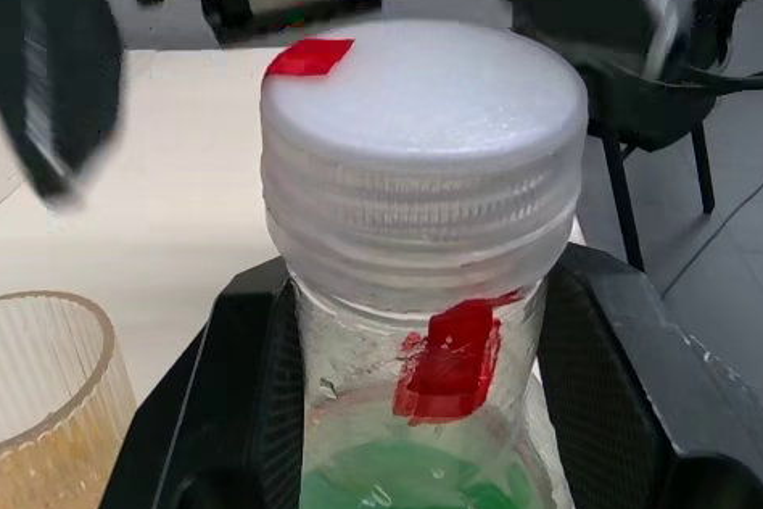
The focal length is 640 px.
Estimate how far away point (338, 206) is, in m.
0.06
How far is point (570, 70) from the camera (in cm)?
7.2
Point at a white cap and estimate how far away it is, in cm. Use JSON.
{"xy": [422, 163], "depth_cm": 5.8}
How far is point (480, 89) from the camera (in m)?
0.07
